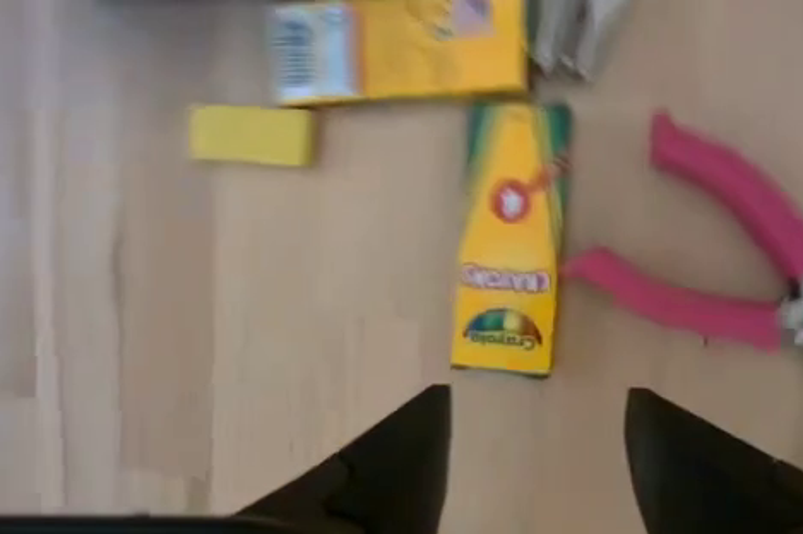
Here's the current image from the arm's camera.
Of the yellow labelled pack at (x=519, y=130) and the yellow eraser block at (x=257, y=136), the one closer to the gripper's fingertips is the yellow labelled pack.
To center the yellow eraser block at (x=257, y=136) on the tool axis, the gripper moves 10.0 cm left and 4.7 cm up.
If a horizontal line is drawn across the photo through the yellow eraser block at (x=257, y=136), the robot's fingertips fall below it.
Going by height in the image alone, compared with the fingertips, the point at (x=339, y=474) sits lower.
